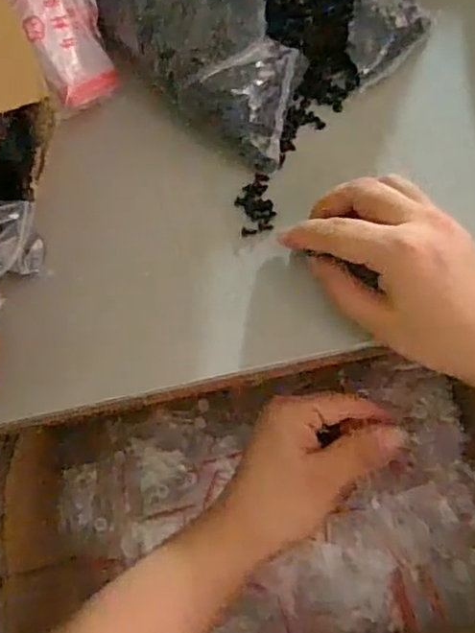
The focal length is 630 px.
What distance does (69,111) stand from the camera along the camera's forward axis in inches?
15.23

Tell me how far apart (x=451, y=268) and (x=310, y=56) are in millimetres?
171

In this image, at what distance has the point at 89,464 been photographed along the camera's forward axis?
0.52 m

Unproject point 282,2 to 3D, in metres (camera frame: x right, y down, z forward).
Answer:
(0.029, -0.199, 0.381)

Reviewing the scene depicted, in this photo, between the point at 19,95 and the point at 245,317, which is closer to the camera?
the point at 19,95

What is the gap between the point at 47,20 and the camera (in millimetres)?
365

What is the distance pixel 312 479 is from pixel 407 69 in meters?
0.28

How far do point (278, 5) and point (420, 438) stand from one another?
1.116 ft

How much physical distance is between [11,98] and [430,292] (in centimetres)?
23.2

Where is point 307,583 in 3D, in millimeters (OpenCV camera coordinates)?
(48, 188, 490)

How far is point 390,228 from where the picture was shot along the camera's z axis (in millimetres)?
336

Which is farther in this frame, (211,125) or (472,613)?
(472,613)

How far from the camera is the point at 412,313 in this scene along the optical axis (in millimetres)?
339

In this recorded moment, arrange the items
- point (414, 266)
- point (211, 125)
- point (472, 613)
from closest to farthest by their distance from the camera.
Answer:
point (414, 266)
point (211, 125)
point (472, 613)

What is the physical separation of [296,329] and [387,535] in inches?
8.00

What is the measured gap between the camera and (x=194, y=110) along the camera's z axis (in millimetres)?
376

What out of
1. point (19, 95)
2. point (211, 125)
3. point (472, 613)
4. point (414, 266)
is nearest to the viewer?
point (19, 95)

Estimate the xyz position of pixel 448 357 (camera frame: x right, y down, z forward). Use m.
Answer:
(0.108, 0.019, 0.343)

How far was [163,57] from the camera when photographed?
37.6 centimetres

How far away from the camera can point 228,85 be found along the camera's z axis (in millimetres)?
370

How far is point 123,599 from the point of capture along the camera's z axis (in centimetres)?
35.9

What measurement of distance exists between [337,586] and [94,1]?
17.44 inches

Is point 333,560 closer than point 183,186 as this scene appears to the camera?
No
